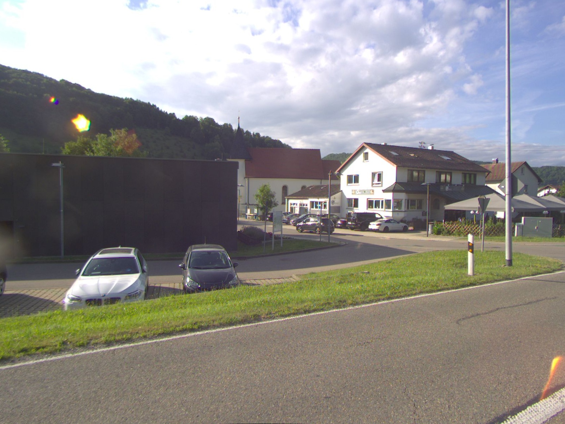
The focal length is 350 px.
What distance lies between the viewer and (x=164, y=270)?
591 inches

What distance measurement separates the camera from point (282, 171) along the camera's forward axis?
236 ft

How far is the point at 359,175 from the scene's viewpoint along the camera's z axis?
45.4 metres

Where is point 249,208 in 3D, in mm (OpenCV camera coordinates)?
(-6857, -592, 71089)

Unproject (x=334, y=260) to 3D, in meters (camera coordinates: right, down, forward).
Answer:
(2.60, 2.31, 17.52)

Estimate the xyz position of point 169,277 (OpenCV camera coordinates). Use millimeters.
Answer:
(-4470, 2478, 13546)

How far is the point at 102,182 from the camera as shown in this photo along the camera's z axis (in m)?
20.2

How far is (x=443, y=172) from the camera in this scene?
145 ft

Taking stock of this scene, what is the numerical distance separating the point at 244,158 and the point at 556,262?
6424 cm

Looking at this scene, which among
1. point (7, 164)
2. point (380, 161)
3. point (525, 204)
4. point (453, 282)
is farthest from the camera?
point (380, 161)

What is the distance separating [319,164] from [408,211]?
3431 centimetres

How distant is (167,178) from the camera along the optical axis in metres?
21.3

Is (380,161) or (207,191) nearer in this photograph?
(207,191)

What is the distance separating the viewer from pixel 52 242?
19.6m

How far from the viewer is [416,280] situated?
26.0ft

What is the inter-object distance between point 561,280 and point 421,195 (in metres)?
35.8

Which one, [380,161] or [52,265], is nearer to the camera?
[52,265]

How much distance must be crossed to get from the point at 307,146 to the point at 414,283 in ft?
231

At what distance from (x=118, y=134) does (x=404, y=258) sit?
54243 mm

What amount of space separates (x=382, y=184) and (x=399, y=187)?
303cm

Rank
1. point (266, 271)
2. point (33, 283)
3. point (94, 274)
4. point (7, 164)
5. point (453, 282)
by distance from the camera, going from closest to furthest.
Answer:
point (453, 282)
point (94, 274)
point (33, 283)
point (266, 271)
point (7, 164)

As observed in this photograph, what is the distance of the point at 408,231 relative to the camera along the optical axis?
1332 inches

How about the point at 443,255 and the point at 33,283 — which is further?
the point at 443,255
